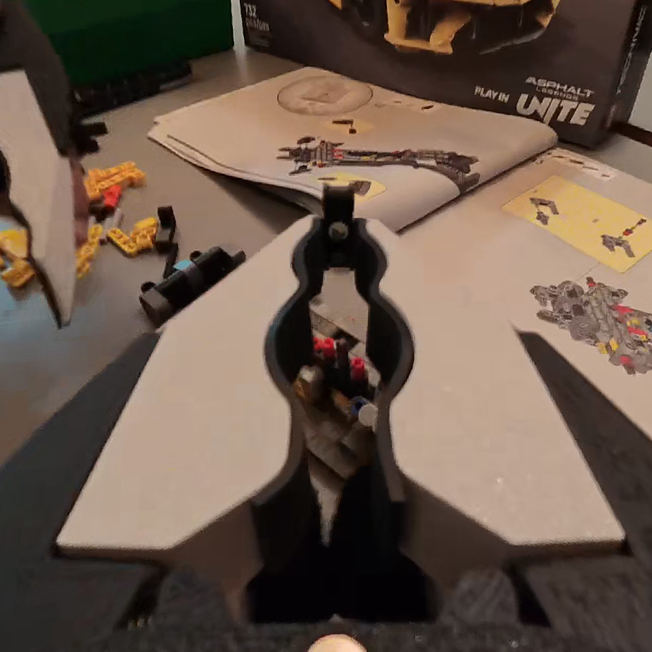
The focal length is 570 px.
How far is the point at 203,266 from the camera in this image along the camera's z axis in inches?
11.58

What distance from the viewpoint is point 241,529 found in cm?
7.0

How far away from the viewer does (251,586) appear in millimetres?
205

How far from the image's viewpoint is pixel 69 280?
22.1cm

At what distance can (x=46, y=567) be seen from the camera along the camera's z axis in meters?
0.065

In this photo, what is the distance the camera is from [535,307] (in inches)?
11.25

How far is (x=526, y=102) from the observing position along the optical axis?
408 millimetres
